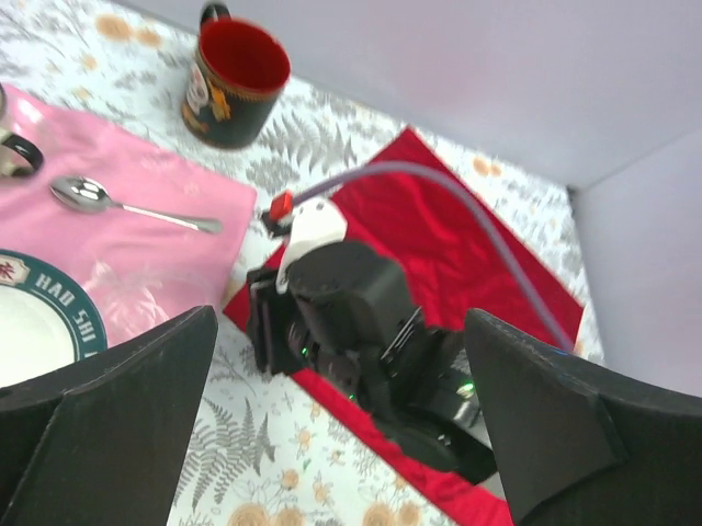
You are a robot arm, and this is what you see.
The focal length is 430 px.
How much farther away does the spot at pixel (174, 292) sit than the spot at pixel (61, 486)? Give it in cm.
37.9 cm
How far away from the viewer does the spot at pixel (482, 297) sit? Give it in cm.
67.1 cm
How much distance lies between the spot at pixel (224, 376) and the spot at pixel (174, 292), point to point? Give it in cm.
10.2 cm
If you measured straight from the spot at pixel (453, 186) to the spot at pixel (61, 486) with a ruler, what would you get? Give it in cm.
70.9 cm
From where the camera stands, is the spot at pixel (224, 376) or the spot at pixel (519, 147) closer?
the spot at pixel (224, 376)
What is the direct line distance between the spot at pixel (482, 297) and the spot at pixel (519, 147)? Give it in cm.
33.0 cm
